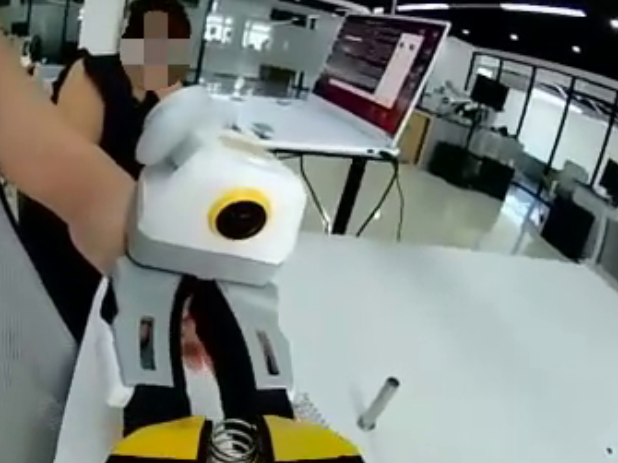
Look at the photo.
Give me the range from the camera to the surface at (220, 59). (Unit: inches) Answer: approximately 191.2in
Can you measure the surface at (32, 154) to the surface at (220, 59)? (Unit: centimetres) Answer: approximately 527.3cm
